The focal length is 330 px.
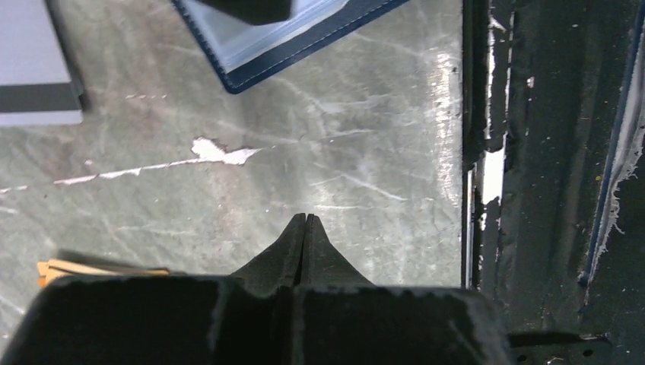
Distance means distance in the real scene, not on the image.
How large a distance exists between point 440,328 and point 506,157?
160 millimetres

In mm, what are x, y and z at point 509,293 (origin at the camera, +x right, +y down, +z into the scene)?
(115, 67, 200)

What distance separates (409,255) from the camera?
0.192m

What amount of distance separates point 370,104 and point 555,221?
0.123m

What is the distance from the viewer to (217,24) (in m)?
0.133

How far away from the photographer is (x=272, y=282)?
74mm

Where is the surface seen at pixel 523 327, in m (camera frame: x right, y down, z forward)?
(0.131, 0.092, 0.210)

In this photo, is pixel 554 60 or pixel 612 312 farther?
pixel 612 312

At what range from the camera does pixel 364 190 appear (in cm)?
17.6

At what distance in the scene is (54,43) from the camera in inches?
5.55

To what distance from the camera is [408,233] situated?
0.186 metres

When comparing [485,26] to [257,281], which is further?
[485,26]

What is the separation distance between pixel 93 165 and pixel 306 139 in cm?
11.5

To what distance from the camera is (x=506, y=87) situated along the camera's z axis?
151 mm

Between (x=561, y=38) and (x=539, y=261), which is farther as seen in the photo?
(x=539, y=261)

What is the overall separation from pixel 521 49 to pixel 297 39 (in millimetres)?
99

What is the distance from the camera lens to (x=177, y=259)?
197mm
